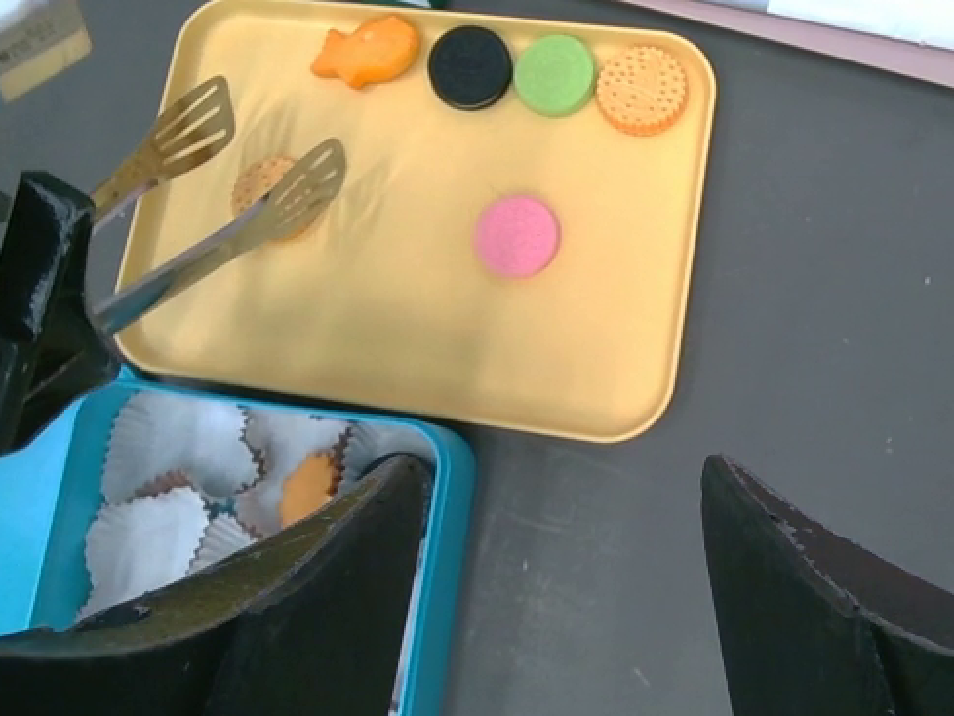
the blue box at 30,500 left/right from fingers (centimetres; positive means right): -29.9
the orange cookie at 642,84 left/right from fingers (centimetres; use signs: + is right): +3.8
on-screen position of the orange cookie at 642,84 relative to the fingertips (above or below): above
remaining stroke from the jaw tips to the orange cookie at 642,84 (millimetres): 295
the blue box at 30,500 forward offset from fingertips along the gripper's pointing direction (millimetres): 134
